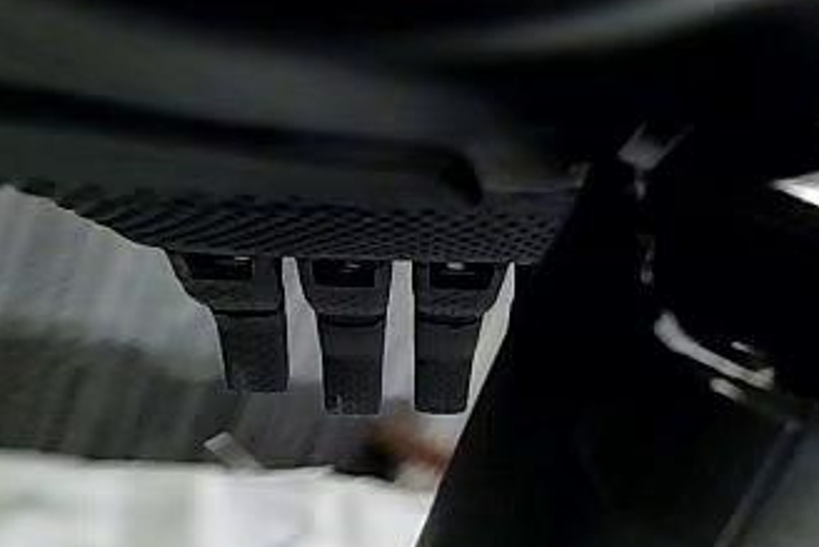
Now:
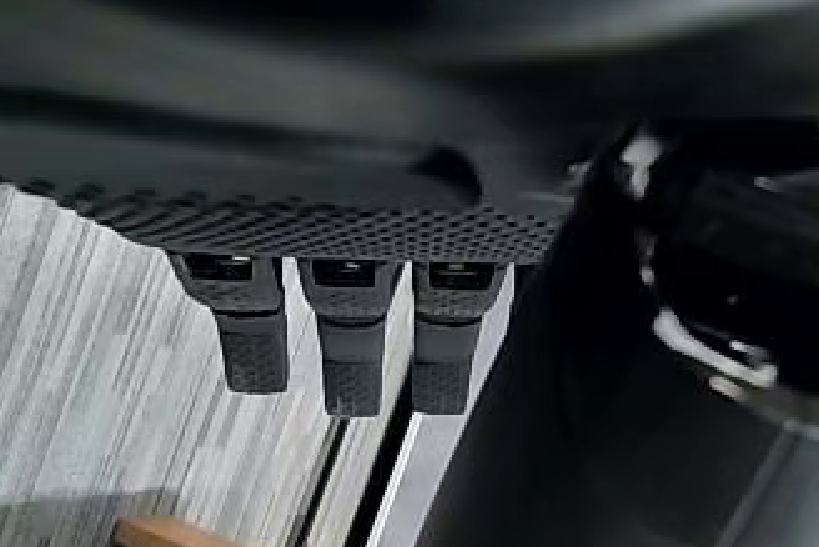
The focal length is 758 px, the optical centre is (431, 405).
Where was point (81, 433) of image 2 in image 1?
hidden
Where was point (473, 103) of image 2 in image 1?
on the gripper
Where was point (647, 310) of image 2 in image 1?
on the gripper
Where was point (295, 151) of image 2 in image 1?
on the gripper
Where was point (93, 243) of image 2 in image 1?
hidden
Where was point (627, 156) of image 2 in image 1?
on the gripper
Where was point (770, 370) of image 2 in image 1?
on the gripper
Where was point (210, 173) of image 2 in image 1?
on the gripper
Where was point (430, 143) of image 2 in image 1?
on the gripper
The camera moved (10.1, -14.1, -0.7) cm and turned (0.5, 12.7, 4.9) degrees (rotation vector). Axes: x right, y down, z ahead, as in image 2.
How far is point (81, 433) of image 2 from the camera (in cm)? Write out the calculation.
Same point in image 1: hidden, so can't triangulate
Depth by eye: about 119.6 cm
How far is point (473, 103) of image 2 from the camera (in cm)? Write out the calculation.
Same point in image 1: it moves with the camera, so can't triangulate
Depth by eye: about 5.4 cm
